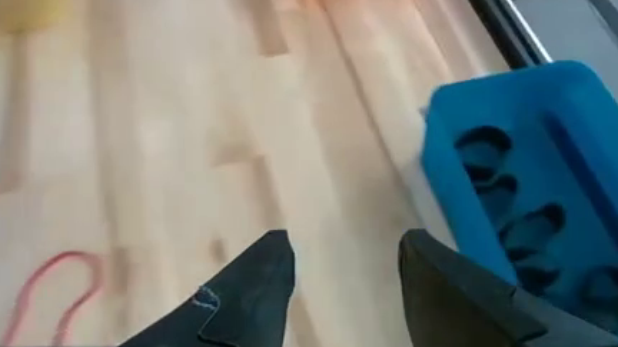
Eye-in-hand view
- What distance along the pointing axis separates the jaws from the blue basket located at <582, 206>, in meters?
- 0.216 m
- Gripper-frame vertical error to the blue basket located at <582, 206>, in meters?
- 0.088 m down
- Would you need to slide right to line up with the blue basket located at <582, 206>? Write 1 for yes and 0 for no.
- 1
